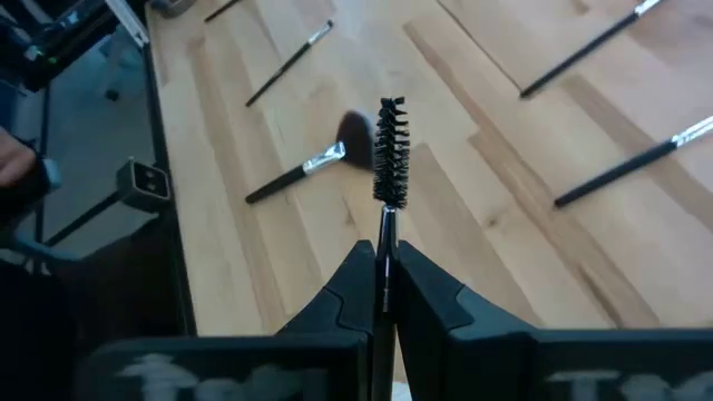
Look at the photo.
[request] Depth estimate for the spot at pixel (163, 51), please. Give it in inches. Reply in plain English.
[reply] The distance between the lens and the spot at pixel (163, 51) is 21.8 inches.
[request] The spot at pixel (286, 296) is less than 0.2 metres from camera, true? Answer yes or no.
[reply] no
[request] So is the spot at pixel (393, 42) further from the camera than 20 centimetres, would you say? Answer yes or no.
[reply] yes
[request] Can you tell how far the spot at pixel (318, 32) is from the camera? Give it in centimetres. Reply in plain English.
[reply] The z-distance from the camera to the spot at pixel (318, 32) is 42.5 centimetres.
